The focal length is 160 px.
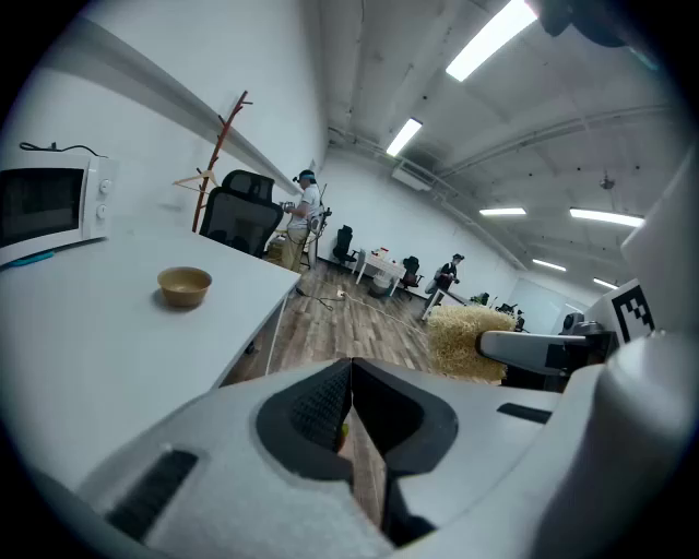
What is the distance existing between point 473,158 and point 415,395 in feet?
13.013

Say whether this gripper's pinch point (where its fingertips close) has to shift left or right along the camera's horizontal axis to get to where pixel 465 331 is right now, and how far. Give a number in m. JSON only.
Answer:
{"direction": "right", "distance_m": 0.100}

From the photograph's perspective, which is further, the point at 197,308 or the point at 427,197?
the point at 427,197

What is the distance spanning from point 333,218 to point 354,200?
71.8 centimetres

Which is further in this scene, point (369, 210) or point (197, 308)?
point (369, 210)

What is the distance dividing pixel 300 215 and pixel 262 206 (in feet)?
3.147

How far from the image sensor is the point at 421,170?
327.6 centimetres

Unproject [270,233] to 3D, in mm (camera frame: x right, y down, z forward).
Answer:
(-467, -271, 902)

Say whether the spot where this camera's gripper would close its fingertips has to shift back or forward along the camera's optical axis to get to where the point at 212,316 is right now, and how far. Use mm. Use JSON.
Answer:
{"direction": "forward", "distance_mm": 156}

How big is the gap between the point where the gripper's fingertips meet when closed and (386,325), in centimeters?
234.2

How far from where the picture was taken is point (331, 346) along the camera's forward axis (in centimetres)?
145.0

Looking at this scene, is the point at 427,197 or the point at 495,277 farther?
the point at 495,277

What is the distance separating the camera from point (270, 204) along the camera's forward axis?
0.881 m

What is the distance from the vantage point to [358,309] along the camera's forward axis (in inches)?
96.26

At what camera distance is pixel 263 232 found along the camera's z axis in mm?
891

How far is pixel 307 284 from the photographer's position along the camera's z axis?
253.5 cm

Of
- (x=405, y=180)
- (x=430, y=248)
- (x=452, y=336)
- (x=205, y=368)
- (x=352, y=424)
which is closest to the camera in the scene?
(x=452, y=336)

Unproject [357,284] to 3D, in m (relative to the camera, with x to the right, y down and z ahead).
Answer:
(0.181, 0.123, 3.574)

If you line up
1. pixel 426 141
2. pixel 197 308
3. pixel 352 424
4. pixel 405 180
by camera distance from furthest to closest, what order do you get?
pixel 405 180, pixel 426 141, pixel 352 424, pixel 197 308

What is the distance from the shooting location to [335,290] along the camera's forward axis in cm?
275.8

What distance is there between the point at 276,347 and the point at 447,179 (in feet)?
15.967

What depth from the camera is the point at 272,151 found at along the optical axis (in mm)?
1531

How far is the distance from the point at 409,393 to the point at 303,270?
3127 mm

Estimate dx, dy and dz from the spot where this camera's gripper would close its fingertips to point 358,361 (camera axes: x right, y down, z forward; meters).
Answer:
(-0.002, -0.001, -0.012)

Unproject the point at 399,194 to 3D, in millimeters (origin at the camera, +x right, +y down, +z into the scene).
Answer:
(1321, -2232, 4003)

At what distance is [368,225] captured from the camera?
13.641 feet

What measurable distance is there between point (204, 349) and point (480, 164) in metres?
4.223
